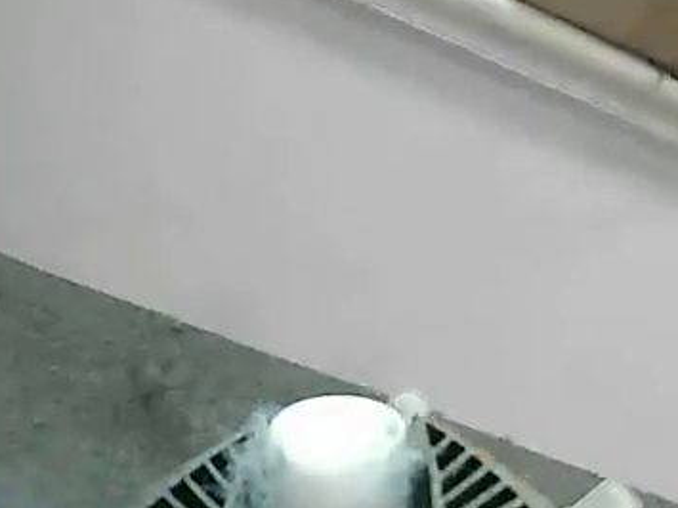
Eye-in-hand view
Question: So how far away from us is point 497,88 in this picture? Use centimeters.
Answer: 53.2 cm

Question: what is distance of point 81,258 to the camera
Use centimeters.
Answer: 60.7 cm

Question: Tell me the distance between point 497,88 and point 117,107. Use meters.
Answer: 0.235 m

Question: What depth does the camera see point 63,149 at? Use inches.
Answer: 22.3 in

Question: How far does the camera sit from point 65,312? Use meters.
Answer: 0.581 m

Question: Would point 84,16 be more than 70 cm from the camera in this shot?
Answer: No

